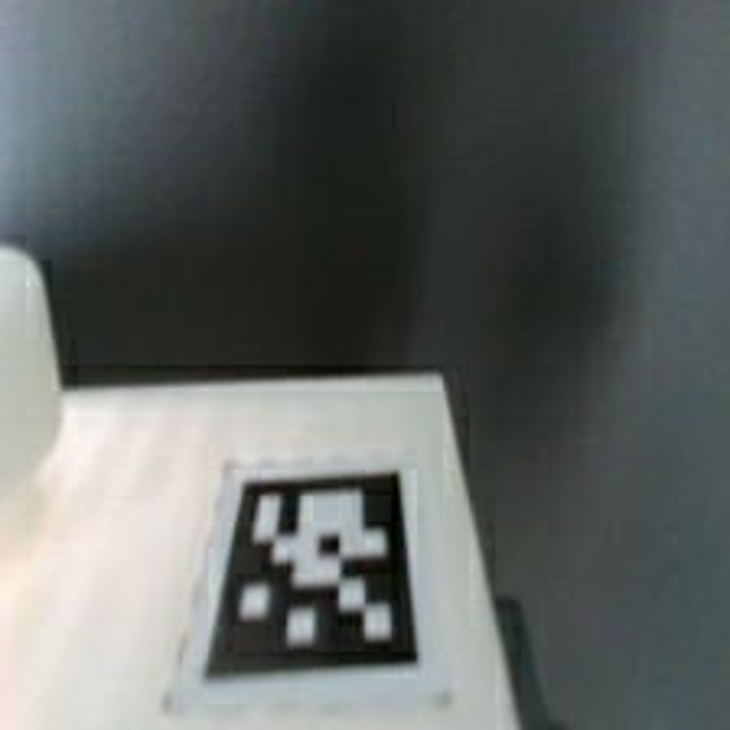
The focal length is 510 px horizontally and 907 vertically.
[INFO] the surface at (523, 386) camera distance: 10.4 centimetres.
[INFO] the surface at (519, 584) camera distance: 11.5 centimetres.
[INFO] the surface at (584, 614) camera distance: 11.7 centimetres.
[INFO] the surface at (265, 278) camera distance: 9.7 centimetres.
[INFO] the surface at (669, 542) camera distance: 11.4 centimetres.
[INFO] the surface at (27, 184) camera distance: 9.2 centimetres.
